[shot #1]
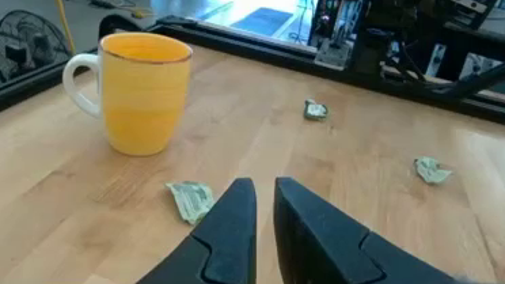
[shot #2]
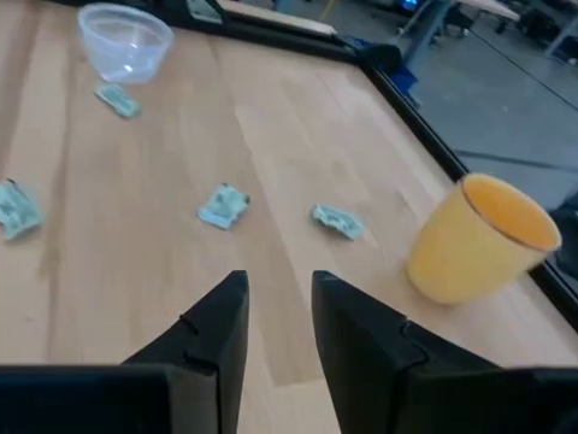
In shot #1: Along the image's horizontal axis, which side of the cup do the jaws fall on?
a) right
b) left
a
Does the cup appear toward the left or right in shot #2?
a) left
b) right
b
